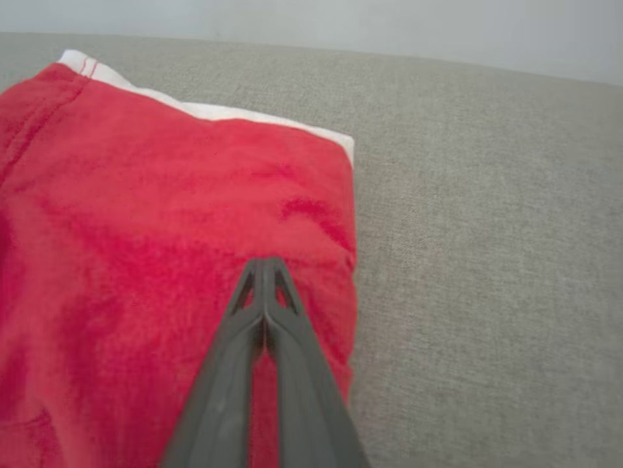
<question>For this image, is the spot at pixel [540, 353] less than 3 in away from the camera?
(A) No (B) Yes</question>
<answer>(A)</answer>
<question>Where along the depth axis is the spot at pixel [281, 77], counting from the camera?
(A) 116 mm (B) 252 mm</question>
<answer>(B)</answer>
